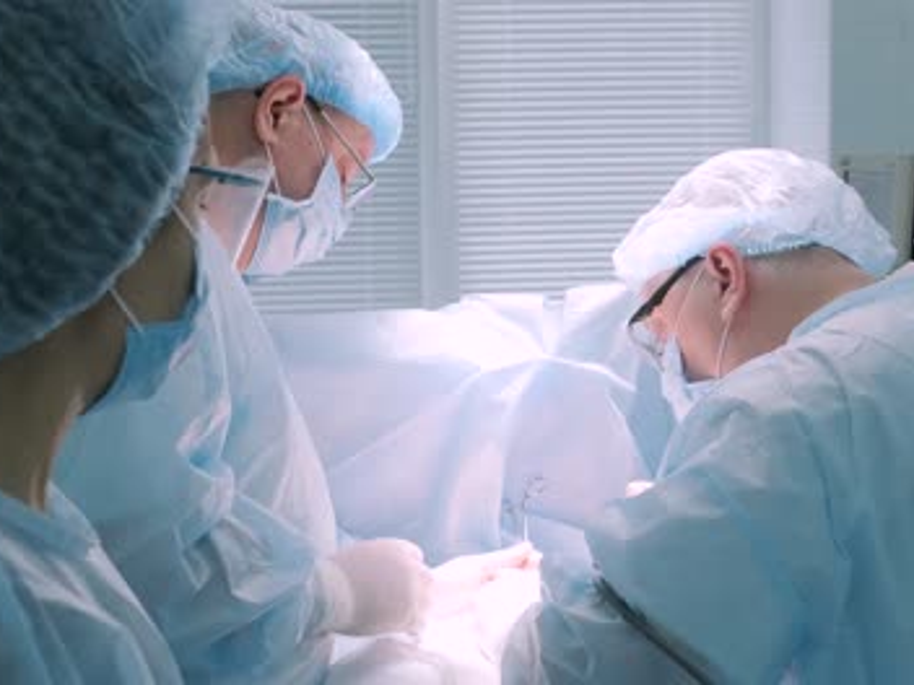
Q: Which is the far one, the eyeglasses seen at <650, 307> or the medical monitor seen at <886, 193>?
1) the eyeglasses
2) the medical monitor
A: 2
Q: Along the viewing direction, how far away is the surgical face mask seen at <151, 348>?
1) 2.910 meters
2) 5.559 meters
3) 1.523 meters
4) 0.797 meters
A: 3
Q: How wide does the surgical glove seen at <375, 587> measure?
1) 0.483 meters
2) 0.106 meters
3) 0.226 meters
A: 2
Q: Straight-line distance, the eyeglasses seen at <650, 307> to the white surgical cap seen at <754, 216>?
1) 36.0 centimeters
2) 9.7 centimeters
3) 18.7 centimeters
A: 3
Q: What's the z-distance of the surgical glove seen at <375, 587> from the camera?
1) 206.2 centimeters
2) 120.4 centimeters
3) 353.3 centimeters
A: 1
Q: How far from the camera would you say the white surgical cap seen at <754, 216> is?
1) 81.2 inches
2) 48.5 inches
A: 1
